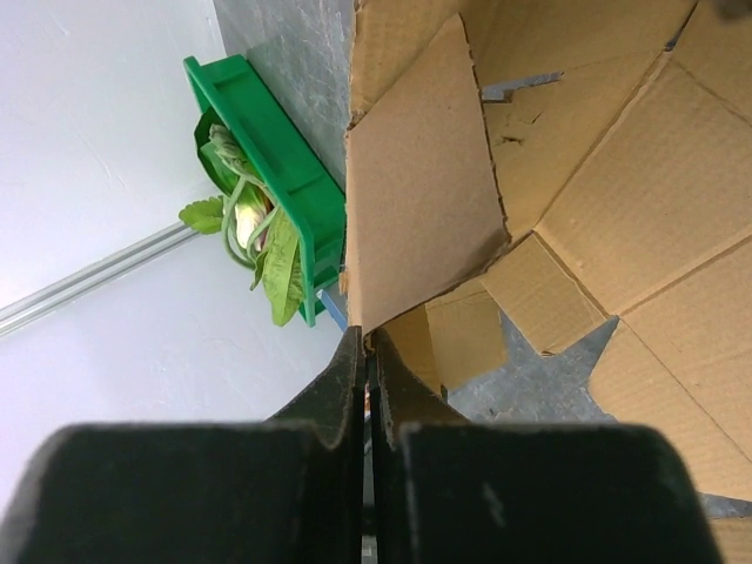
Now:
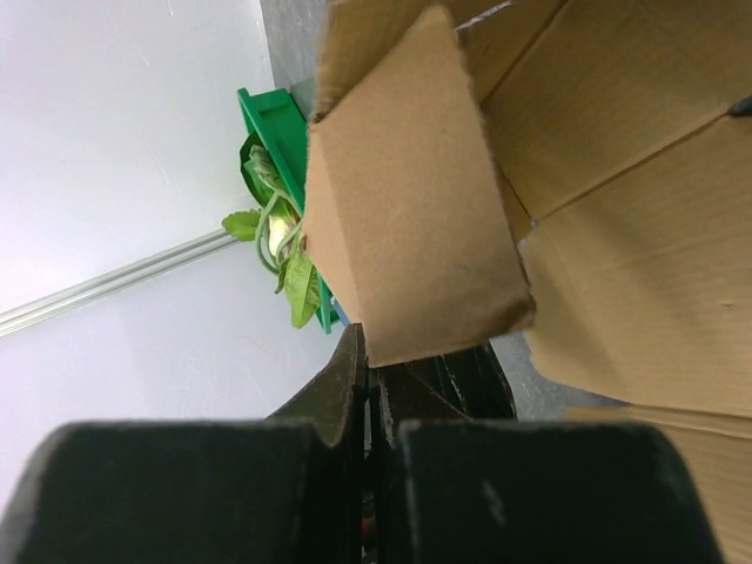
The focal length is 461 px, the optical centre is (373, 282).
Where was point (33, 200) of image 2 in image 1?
out of view
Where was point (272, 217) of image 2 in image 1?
[238, 206]
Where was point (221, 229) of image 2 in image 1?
[178, 223]
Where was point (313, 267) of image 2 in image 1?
[294, 260]
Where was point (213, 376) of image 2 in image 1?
[189, 386]
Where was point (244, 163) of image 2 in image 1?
[202, 146]
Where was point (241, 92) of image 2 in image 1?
[188, 61]
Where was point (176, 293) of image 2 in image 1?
[136, 298]
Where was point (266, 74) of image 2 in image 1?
[214, 38]
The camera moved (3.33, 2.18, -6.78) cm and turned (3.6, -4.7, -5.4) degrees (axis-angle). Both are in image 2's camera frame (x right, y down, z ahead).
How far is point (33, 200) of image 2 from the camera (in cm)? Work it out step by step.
Same point in image 1: out of view, so can't triangulate
Estimated depth ≈ 67.2 cm
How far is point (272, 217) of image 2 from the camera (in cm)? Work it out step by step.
Same point in image 1: (238, 206)
Lens distortion: small
Without the rotation = (238, 206) rotated by (-3.6, 4.7, 5.4) degrees = (285, 226)
Shift in x = 285 − 272 = 13 px
Pixels from centre = 285 − 373 = -88 px
Depth = (focal length × move right − pixels from centre × move ahead) ÷ shift = (461 × 3.33 − (-88) × (-6.78)) ÷ 13 = (1535.13 − 596.64) ÷ 13 = 938.49 ÷ 13 = 72.2 cm
